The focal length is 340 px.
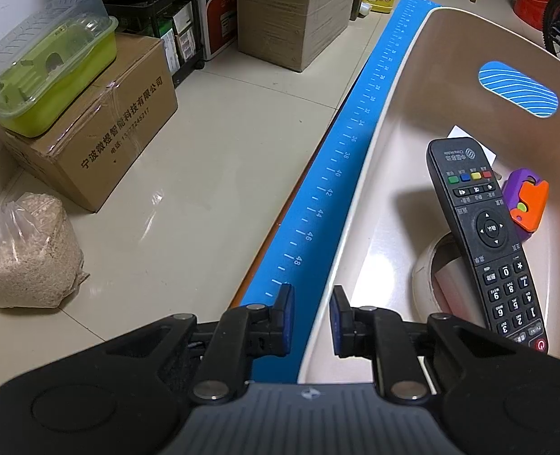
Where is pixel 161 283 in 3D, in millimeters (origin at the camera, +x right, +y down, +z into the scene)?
(-257, 121, 691)

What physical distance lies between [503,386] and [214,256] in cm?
69.7

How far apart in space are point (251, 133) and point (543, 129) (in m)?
0.73

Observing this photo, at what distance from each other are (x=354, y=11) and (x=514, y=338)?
51.64 inches

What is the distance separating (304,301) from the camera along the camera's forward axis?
0.702ft

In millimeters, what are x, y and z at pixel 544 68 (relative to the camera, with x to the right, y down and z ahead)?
(211, -128, 186)

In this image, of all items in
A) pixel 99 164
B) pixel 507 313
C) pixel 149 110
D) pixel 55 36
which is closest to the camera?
pixel 507 313

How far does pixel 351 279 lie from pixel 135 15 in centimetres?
82.6

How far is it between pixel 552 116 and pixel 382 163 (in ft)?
0.55

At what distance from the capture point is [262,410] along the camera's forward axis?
5.6 centimetres

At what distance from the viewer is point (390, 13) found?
119.0 cm

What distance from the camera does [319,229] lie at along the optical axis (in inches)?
9.35

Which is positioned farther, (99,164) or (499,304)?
(99,164)

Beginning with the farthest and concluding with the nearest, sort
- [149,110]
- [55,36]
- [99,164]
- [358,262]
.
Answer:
[149,110]
[99,164]
[55,36]
[358,262]

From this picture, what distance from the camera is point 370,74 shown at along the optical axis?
31.7 centimetres

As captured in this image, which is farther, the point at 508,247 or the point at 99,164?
the point at 99,164

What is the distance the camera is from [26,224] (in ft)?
1.77

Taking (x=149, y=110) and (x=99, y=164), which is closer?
(x=99, y=164)

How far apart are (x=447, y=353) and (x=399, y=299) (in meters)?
0.15

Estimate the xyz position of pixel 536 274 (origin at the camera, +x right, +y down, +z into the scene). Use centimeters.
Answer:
(21.4, 4.3, 22.2)

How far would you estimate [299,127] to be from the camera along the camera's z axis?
0.88 meters

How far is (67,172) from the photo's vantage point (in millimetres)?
603

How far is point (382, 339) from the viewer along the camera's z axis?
0.251 ft
